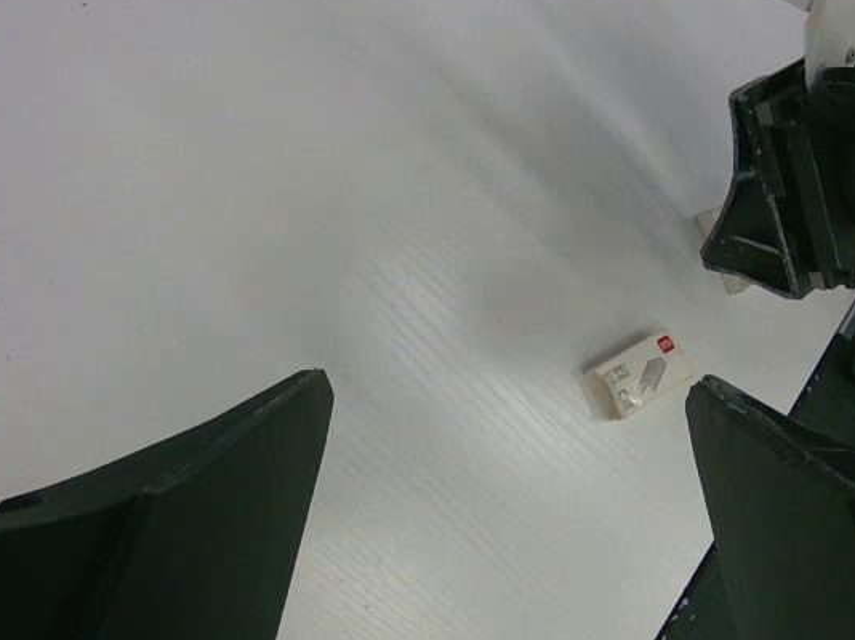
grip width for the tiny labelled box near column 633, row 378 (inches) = 1.2
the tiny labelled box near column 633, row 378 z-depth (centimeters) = 33.0
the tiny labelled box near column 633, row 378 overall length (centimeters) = 5.3
